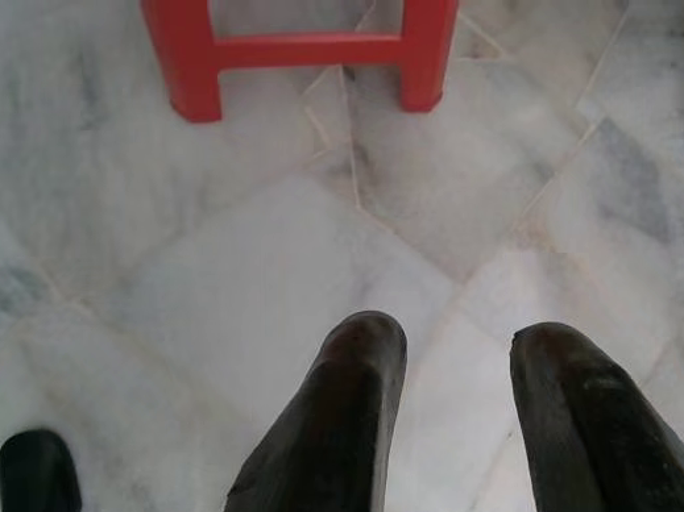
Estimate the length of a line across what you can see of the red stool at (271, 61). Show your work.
Real size ≈ 31.4 cm
Opposite edges: (160, 61), (447, 61)
Size in the image = 447 − 160 = 287 px
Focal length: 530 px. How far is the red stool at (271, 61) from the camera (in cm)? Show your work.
Depth = focal length × real size ÷ size in the image = 530 × 31.4 ÷ 287 = 58.0 cm
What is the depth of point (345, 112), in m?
0.695
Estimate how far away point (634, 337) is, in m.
0.738
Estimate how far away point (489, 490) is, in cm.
67.1
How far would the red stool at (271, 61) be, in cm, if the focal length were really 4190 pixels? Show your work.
Depth = focal length × real size ÷ size in the image = 4190 × 31.4 ÷ 287 = 458.4 cm
